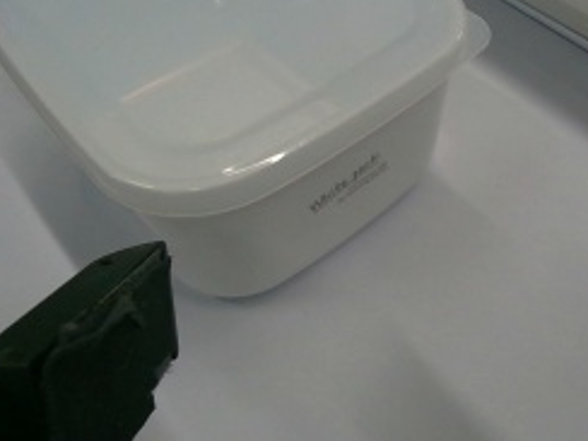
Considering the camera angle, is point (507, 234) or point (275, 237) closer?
point (275, 237)

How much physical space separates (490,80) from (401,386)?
0.461ft

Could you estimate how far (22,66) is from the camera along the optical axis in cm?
14.4

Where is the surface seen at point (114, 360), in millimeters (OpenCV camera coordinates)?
(-24, 19, 73)

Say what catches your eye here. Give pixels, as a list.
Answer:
- tub [227, 102]

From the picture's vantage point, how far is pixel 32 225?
200 millimetres

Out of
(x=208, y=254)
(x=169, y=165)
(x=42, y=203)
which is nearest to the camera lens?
(x=169, y=165)

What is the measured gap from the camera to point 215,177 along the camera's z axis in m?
0.12

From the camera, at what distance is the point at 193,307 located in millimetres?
173

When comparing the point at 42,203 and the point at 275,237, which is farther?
the point at 42,203

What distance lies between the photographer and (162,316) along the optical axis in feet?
0.28

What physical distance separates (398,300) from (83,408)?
11.6cm

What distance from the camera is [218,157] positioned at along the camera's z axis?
0.12m

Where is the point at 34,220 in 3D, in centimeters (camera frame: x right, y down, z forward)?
(-9.2, 0.0, 20.1)

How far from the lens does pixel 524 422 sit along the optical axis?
13.9 cm

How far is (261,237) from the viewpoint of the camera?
148 mm

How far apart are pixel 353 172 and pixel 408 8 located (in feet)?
0.16
